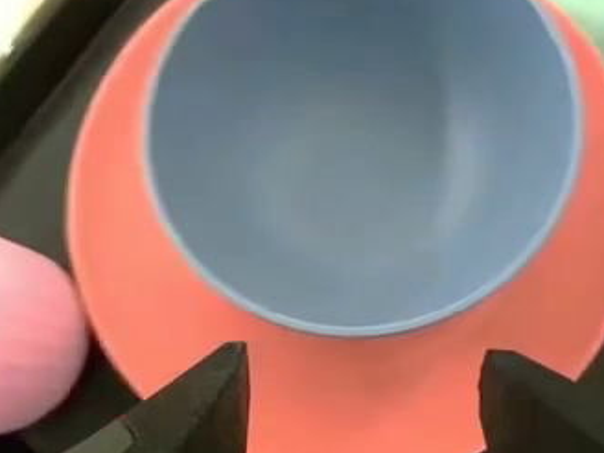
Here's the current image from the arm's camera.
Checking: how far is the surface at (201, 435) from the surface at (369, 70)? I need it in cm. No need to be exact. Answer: 22 centimetres
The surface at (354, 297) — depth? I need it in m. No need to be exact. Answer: 0.23 metres
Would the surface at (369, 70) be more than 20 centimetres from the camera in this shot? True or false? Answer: true
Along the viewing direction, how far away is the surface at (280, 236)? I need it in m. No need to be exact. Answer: 0.26 metres
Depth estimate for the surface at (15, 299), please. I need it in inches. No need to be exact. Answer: 8 inches
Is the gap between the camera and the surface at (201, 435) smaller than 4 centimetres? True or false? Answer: false
